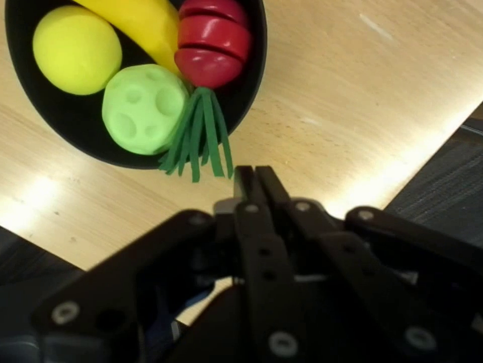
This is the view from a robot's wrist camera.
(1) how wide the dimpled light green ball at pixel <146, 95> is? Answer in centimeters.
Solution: roughly 5.4 centimeters
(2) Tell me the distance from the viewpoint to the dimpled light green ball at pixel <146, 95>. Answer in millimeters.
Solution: roughly 242 millimeters
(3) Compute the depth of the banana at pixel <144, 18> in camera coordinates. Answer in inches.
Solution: roughly 9.7 inches
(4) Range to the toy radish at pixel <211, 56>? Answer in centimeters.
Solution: roughly 23.9 centimeters
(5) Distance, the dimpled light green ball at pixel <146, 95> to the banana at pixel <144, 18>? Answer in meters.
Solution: roughly 0.052 meters
